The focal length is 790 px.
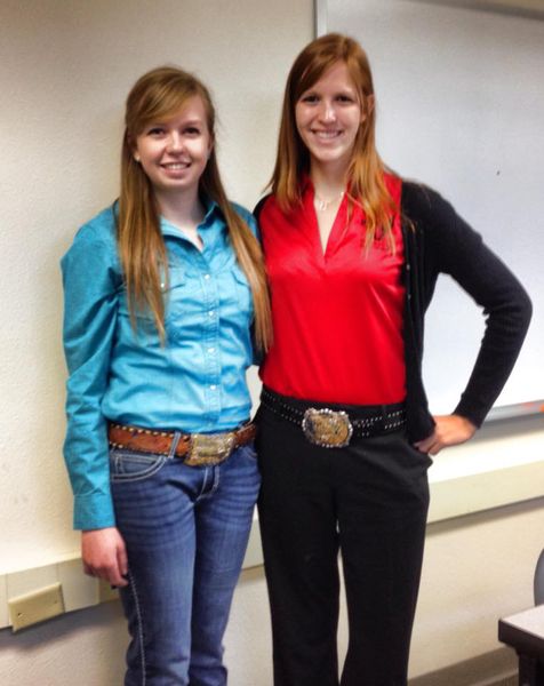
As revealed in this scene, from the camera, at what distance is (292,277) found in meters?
1.34

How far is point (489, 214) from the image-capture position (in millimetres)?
2049

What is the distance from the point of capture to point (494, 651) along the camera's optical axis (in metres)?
2.26

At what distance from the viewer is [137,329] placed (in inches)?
49.3

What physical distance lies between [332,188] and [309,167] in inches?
2.8

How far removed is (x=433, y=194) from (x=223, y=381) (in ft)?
1.60

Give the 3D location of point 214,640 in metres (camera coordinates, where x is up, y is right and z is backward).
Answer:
(-0.52, -0.10, -1.38)

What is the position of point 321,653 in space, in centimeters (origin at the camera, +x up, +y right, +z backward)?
(-58, 9, -147)

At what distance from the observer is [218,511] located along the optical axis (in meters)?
1.32

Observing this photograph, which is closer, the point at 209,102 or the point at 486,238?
the point at 209,102

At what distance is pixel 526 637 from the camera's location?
1081 millimetres

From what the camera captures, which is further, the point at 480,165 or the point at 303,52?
the point at 480,165

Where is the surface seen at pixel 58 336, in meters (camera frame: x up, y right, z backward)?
(0.01, -0.41, -1.52)

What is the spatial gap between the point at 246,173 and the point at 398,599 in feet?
2.99

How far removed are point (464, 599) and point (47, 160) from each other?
5.22 ft

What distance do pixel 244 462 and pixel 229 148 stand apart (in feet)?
2.25

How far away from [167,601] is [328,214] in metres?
0.71

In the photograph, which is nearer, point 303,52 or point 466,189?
point 303,52

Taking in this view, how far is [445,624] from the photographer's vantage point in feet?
7.09

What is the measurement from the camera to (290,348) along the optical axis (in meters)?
1.36

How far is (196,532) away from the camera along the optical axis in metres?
1.33
